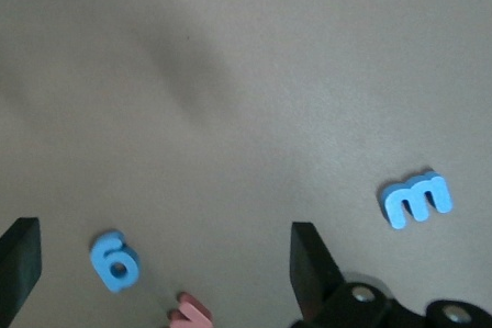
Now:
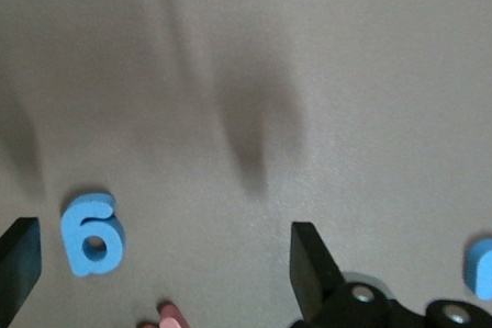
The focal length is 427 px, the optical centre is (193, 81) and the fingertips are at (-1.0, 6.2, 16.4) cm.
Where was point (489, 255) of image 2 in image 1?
[391, 196]
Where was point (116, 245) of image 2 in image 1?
[133, 265]
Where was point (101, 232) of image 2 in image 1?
[120, 258]
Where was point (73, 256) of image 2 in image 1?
[105, 278]
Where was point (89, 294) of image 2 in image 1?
[126, 302]
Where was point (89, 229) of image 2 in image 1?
[111, 258]
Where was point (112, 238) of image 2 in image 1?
[129, 261]
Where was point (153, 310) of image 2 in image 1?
[174, 301]
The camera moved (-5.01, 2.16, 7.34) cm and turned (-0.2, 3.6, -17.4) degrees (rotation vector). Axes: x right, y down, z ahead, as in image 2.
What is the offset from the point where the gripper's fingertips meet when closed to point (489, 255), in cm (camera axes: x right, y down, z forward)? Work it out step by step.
In image 1: (391, 196)
Lens distortion: small
Corrected for the turn = (391, 196) rotated by (0.2, -3.6, 17.4) degrees = (318, 240)
Disparity in x = 318 - 489 = -171 px
Pixels from centre = 318 - 193 = 125 px
Depth = (focal length * move right - pixels from centre * move ahead) / disparity = (427 * (-5.01) - 125 * 7.34) / (-171) = (-2139.27 - 917.5) / (-171) = -3056.77 / (-171) = 17.9 cm
Right of the camera = (x - centre x) * depth / focal length = (489 - 193) * 17.9 / 427 = 12.4 cm
Down from the camera = (y - centre y) * depth / focal length = (255 - 81) * 17.9 / 427 = 7.3 cm
Offset = (right, down, depth) - fingertips = (12.4, 7.3, 17.9) - (-1.0, 6.2, 16.4) = (13.4, 1.1, 1.5) cm
Between the fingers? no
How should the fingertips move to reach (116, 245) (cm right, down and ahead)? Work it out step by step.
In image 1: (133, 265)
Lens distortion: small
Corrected for the turn = (133, 265) rotated by (0.2, -3.6, 17.4) degrees = (53, 235)
Disparity in x = 53 - 116 = -63 px
Pixels from centre = 53 - 193 = -140 px
Depth = (focal length * move right - pixels from centre * move ahead) / disparity = (427 * (-5.01) - (-140) * 7.34) / (-63) = (-2139.27 - (-1027.6)) / (-63) = -1111.67 / (-63) = 17.6 cm
Right of the camera = (x - centre x) * depth / focal length = (116 - 193) * 17.6 / 427 = -3.2 cm
Down from the camera = (y - centre y) * depth / focal length = (245 - 81) * 17.6 / 427 = 6.8 cm
Offset = (right, down, depth) - fingertips = (-3.2, 6.8, 17.6) - (-1.0, 6.2, 16.4) = (-2.2, 0.6, 1.2) cm
Between the fingers? maybe
